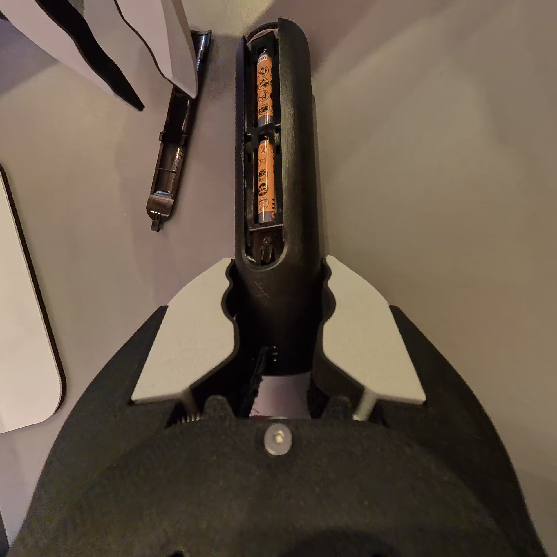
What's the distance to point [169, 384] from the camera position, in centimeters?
It's 6 centimeters away.
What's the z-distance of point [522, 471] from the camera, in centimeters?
Point [522, 471] sits about 13 centimeters away.
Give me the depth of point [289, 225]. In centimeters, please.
It's roughly 11 centimeters from the lens.
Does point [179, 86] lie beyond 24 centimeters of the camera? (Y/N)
N
